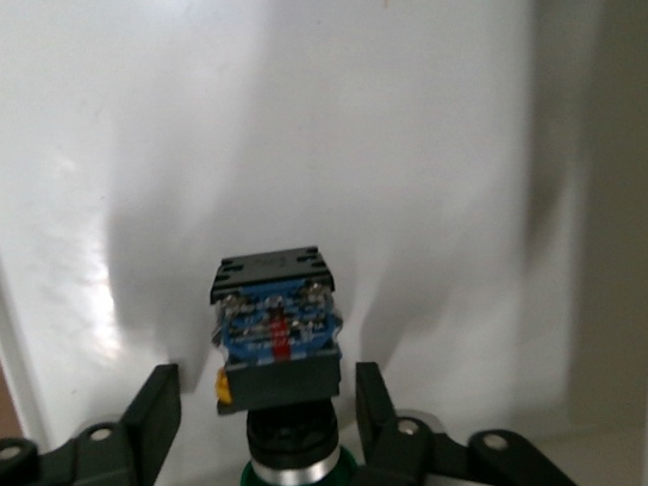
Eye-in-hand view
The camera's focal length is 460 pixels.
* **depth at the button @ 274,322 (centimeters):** 13
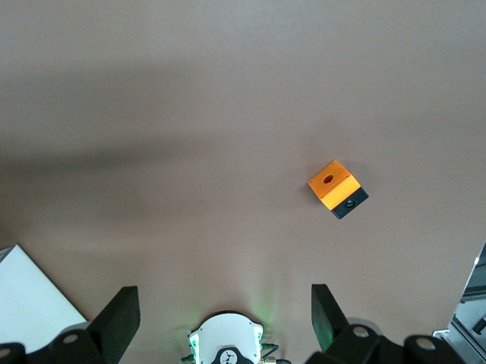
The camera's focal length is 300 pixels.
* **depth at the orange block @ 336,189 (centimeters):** 53
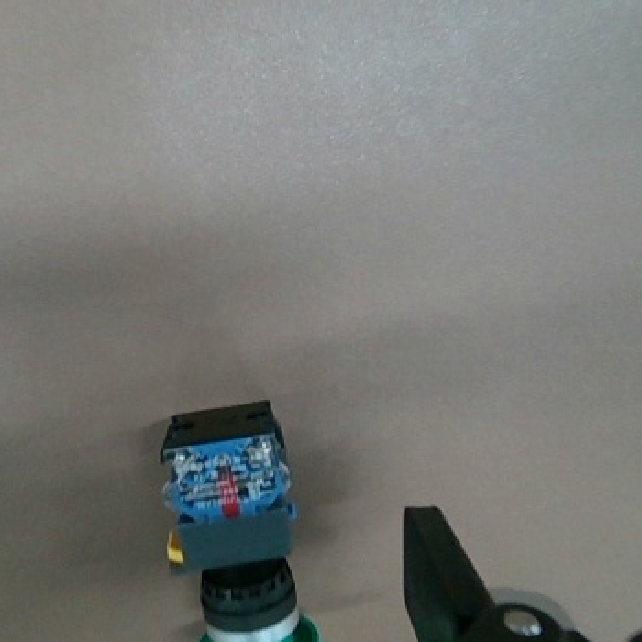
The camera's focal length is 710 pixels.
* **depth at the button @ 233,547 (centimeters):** 20
